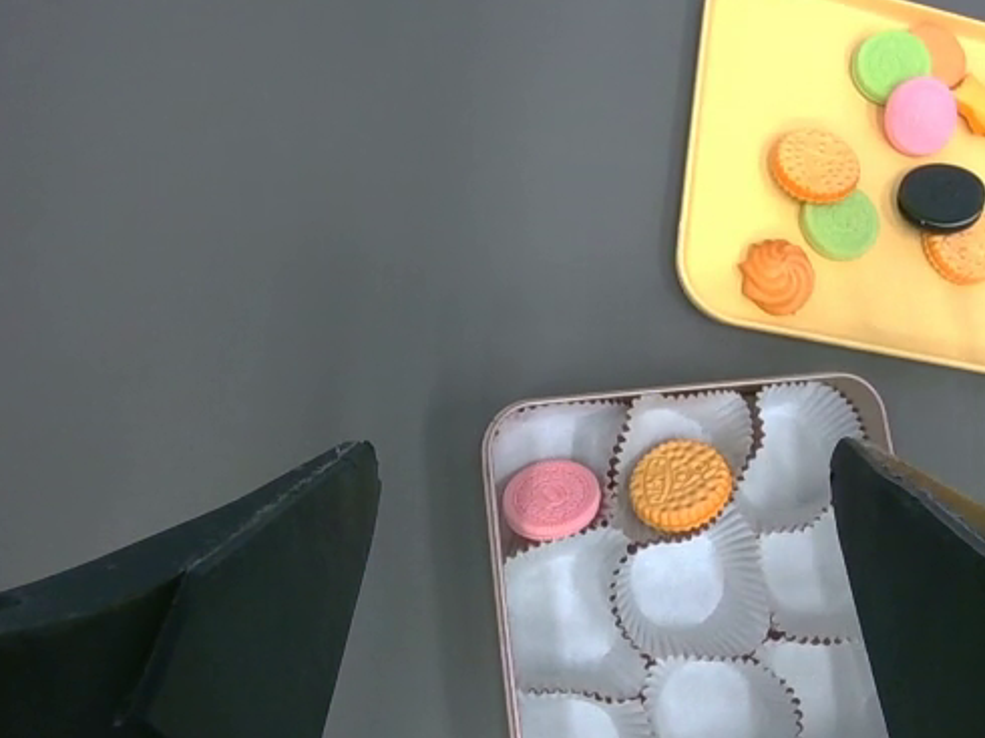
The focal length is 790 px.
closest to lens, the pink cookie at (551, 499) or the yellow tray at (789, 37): pink cookie
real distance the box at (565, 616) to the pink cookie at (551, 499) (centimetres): 5.7
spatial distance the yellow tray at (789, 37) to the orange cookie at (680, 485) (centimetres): 27.2
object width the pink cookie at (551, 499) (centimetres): 4.4
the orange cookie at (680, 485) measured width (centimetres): 4.9
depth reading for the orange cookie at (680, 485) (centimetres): 36.7
